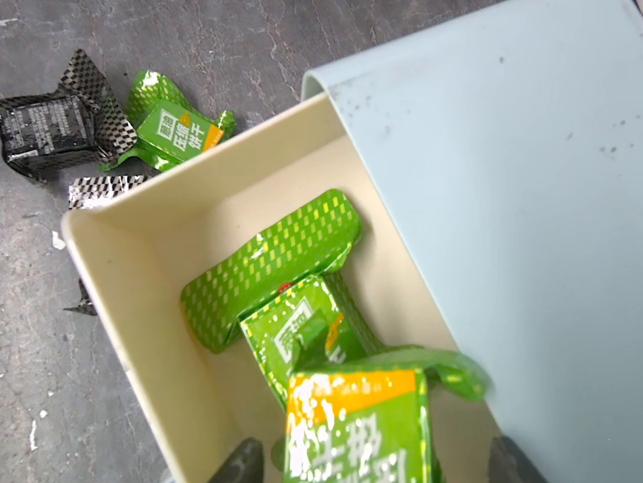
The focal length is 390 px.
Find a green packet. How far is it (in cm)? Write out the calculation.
Pixel: (303, 245)
Endpoints: (190, 328), (355, 211)
Apparent size = √((355 - 190)² + (328 - 211)²) = 202 px
True size ≈ 6.9 cm
Distance = focal length × true size / apparent size = 390 × 6.9 / 202 = 13.3 cm
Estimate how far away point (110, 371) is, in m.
0.223
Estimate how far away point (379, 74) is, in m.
0.118
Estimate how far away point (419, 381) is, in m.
0.085
